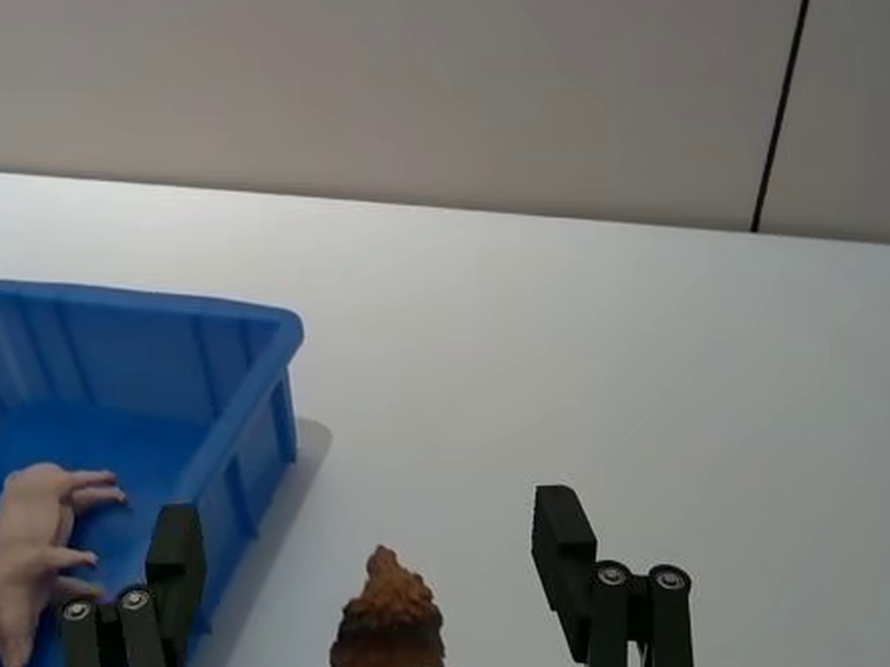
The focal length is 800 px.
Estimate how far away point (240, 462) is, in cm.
30.6
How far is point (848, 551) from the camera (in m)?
0.311
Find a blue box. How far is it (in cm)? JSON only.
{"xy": [137, 363], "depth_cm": 38.7}
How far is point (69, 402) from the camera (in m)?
0.416
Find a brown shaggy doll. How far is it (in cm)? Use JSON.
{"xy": [389, 623], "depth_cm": 22.5}
